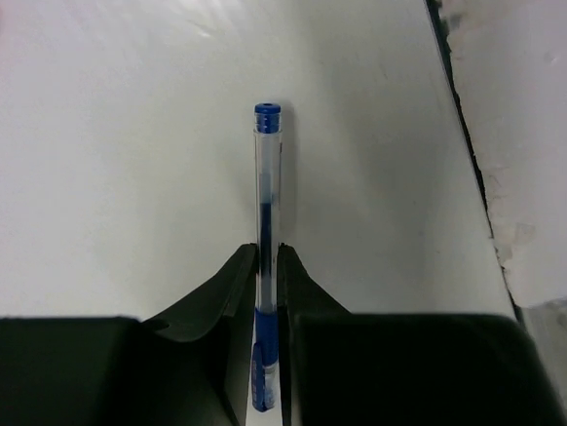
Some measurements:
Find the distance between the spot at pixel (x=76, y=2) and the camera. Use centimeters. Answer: About 11.9 cm
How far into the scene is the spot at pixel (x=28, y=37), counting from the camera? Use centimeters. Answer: About 12.4 cm
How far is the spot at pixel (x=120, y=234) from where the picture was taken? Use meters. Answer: About 0.161 m
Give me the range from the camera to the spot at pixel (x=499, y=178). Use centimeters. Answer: About 14.0 cm
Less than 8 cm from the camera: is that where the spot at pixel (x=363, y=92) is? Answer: No
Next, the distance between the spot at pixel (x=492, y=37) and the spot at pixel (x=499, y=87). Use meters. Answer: About 0.016 m
